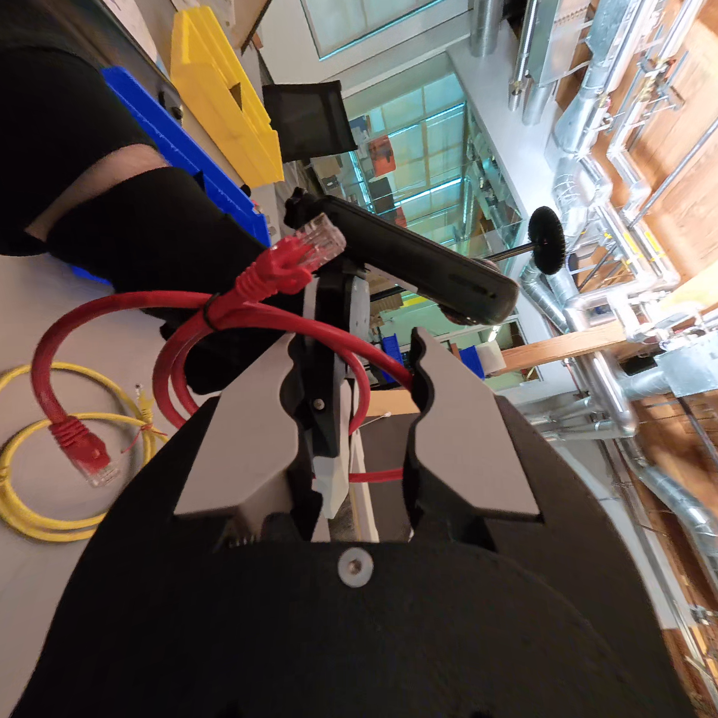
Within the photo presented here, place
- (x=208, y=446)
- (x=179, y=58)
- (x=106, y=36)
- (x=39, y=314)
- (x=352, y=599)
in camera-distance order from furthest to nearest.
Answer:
1. (x=179, y=58)
2. (x=106, y=36)
3. (x=39, y=314)
4. (x=208, y=446)
5. (x=352, y=599)

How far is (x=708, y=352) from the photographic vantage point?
1.786m

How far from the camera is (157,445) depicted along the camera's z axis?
347 millimetres

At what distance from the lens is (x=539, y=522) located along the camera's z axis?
6.0cm

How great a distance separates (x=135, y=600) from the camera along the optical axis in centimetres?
4.9

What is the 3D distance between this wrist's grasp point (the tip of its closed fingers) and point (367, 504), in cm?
38.2

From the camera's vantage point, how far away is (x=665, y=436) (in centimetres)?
324.6

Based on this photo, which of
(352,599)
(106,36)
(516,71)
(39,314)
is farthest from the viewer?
(516,71)

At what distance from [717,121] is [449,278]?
2940 mm

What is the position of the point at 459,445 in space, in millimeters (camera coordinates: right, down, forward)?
(25, 22, 76)

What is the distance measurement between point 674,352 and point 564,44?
2.803 metres

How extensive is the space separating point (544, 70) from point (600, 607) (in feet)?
13.866

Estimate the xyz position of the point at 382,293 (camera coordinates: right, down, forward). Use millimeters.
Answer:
(154, -433, 1987)

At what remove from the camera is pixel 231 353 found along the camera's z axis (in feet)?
0.504

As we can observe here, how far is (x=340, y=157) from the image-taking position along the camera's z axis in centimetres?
487.5

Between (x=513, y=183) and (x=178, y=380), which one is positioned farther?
(x=513, y=183)

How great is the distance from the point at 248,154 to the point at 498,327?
4505 mm

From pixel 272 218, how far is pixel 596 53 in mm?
3037

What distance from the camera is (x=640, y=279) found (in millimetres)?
2392

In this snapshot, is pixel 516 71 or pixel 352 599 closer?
pixel 352 599

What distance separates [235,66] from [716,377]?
274.3 cm

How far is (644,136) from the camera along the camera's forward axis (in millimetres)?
2780

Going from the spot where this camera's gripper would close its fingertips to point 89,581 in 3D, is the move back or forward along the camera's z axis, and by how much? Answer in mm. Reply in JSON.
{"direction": "back", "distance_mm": 102}

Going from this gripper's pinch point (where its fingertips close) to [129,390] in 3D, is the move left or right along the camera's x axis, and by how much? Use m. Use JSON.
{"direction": "left", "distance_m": 0.255}

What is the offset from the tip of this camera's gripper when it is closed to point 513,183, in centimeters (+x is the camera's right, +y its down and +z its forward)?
(165.7, -187.6, 308.5)

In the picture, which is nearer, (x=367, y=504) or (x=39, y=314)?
(x=39, y=314)

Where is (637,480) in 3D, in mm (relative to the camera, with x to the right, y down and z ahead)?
(3209, 1397, 3467)
